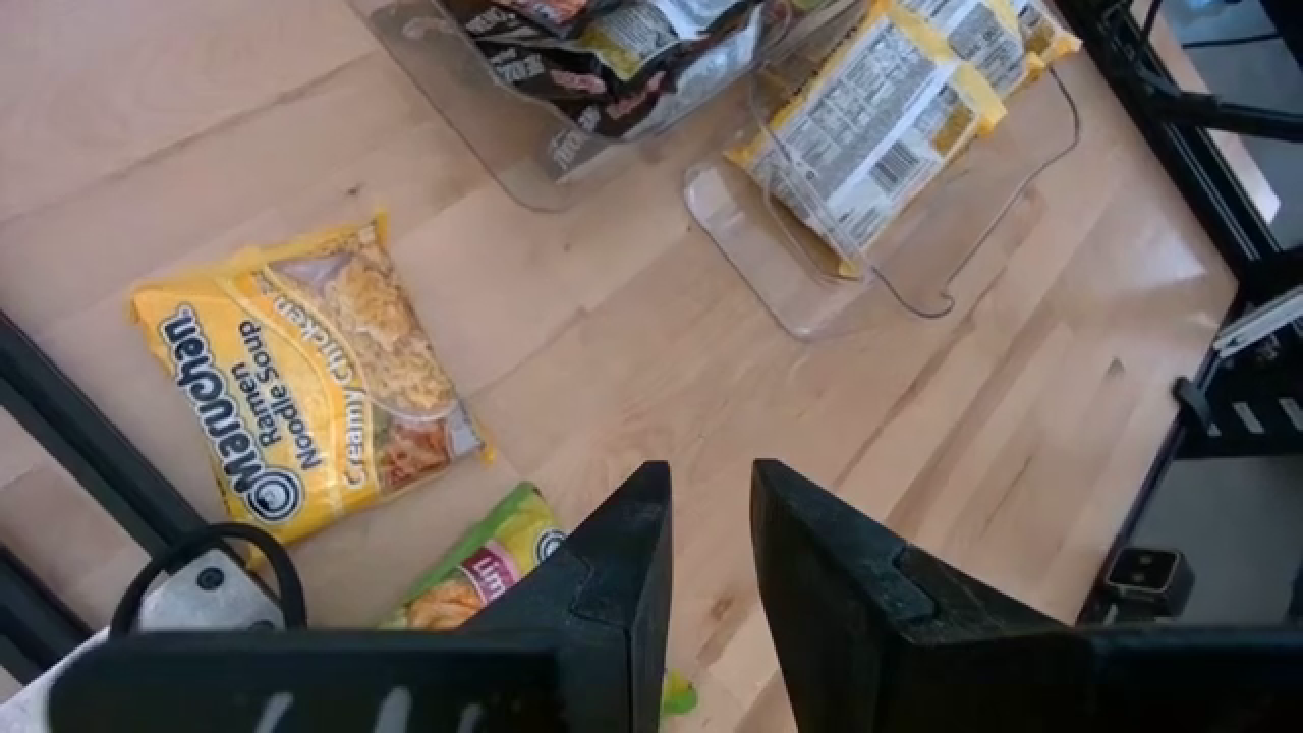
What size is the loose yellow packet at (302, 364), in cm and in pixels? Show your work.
Physical size ≈ 12.7 cm
Opposite edges: (251, 250), (366, 506)
Size in the image = √((366 − 251)² + (506 − 250)²) = 281 px
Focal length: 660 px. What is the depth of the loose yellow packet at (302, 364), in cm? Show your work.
Depth = focal length × physical size / size in the image = 660 × 12.7 / 281 = 29.8 cm
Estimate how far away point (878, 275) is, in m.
0.487
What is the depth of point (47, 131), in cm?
29.1
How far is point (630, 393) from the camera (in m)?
0.385
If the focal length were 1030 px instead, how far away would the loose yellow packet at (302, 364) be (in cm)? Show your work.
Depth = focal length × physical size / size in the image = 1030 × 12.7 / 281 = 46.6 cm
